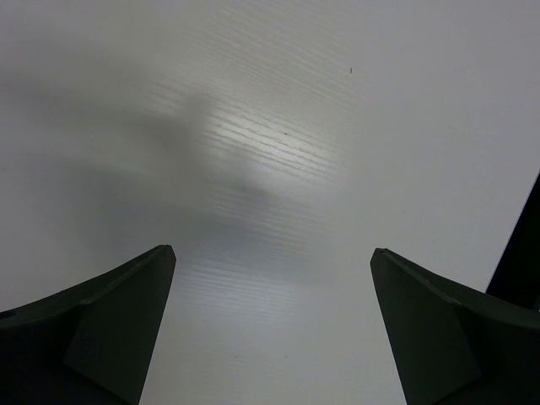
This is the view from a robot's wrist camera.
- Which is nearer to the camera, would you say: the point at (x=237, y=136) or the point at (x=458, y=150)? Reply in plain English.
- The point at (x=237, y=136), it seems.
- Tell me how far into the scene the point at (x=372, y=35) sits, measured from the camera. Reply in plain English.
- I'd estimate 0.226 m.
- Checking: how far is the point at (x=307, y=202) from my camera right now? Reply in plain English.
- About 0.243 m from the camera.
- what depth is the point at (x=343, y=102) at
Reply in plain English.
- The camera is 0.232 m from the point at (x=343, y=102).
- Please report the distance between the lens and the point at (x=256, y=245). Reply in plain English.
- Approximately 0.241 m.
